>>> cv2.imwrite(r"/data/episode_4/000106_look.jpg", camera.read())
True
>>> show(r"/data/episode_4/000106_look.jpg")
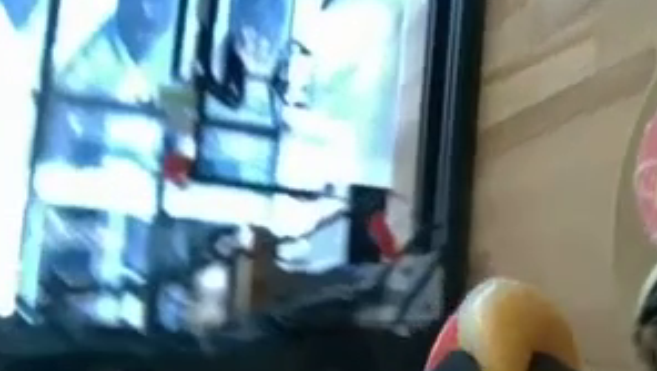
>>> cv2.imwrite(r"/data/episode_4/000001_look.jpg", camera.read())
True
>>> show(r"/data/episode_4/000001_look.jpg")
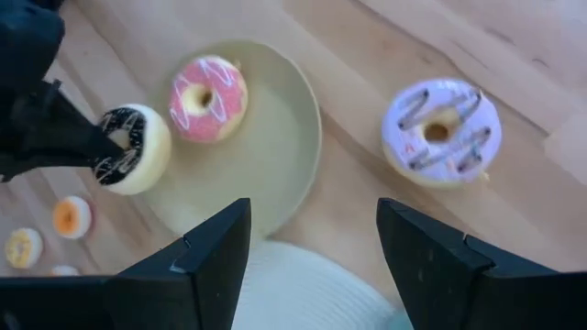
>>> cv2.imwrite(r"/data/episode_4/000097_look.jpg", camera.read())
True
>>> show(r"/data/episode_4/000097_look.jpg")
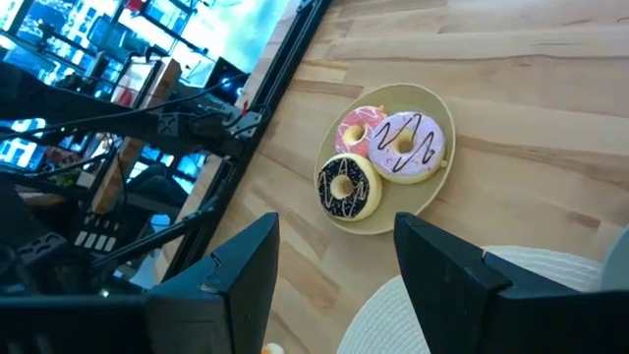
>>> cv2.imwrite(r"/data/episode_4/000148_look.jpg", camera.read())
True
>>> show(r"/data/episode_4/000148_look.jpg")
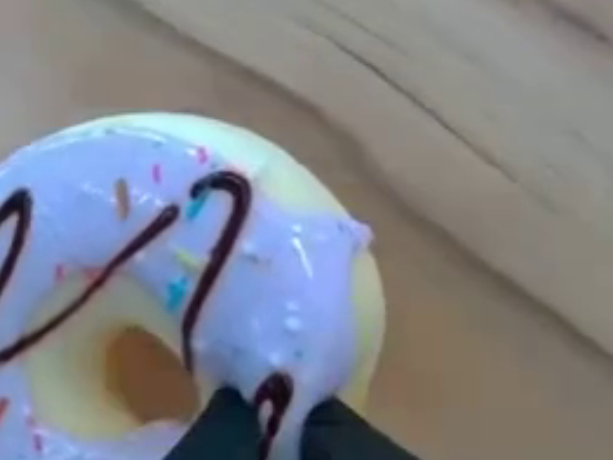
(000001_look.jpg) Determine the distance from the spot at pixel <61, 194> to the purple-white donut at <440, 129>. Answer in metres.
0.43 m
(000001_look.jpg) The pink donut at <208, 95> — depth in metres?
0.28 m
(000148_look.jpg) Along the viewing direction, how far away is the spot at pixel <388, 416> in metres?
0.14 m
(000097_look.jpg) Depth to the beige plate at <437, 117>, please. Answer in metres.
0.36 m
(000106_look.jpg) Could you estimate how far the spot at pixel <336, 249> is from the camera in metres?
2.27 m
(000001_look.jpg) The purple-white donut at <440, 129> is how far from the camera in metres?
0.23 m
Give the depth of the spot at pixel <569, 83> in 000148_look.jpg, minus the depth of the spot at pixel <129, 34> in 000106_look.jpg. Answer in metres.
-4.13 m
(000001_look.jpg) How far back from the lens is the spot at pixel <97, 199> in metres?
0.35 m
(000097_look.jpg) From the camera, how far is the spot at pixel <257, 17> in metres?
3.15 m
